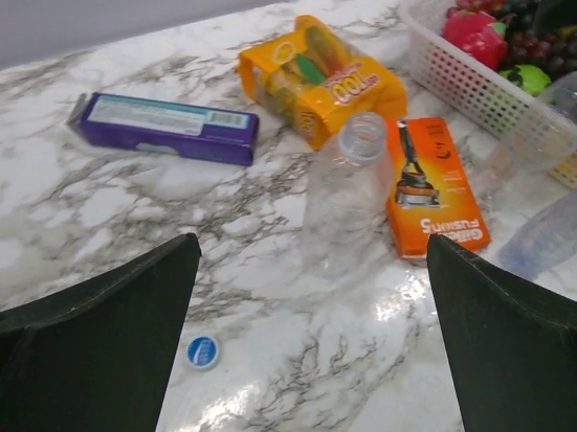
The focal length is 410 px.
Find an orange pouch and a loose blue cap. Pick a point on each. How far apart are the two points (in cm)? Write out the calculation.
Orange pouch: pixel (320, 77), depth: about 47.0 cm
Loose blue cap: pixel (202, 351), depth: about 35.4 cm
Difference in the image plane: about 28.8 cm
Depth difference = 47.0 - 35.4 = 11.6 cm
Total distance = sqrt(difference in the image plane^2 + depth difference^2) = sqrt(28.8^2 + 11.6^2) = 31.0 cm
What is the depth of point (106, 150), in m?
0.468
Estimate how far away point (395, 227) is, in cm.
43.9
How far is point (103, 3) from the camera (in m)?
0.520
